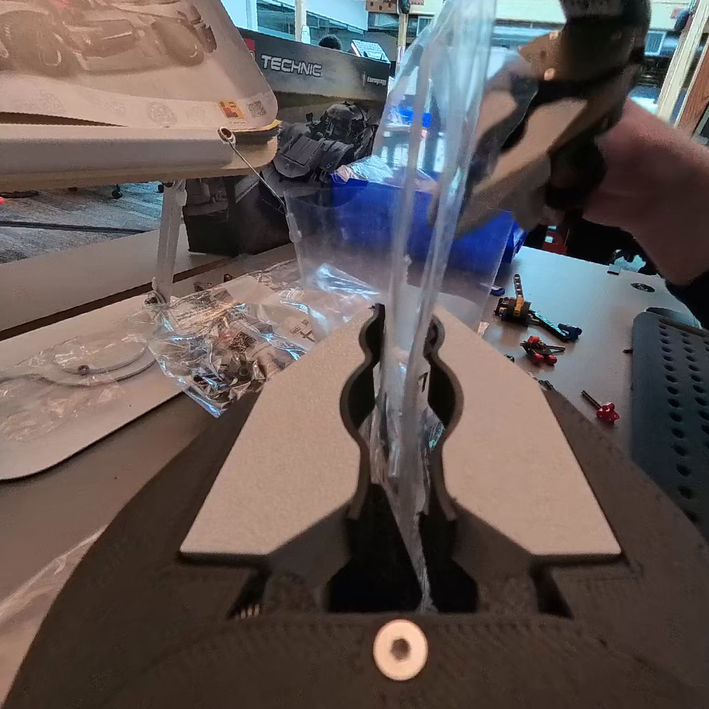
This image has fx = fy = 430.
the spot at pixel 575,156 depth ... 229 mm.
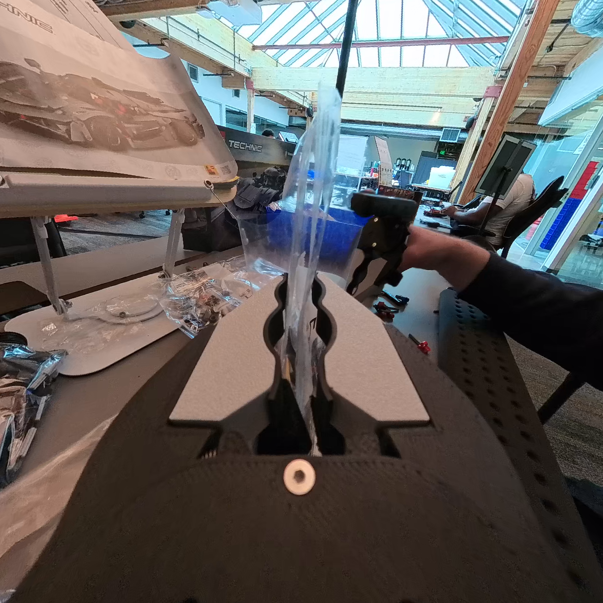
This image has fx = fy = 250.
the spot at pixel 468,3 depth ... 4194 mm.
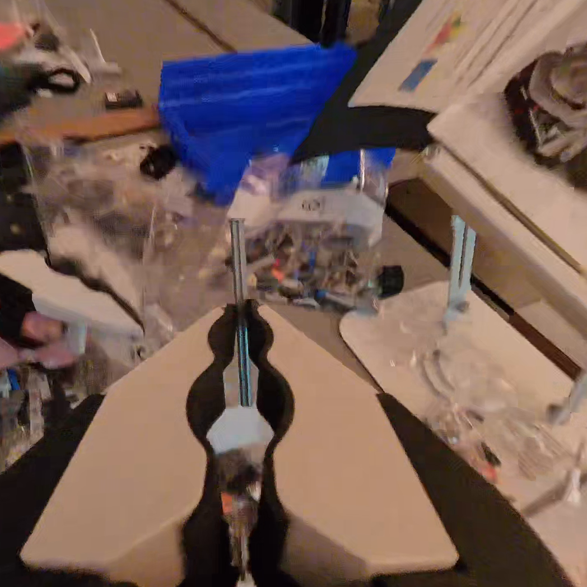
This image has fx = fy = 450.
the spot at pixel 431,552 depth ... 63 mm.
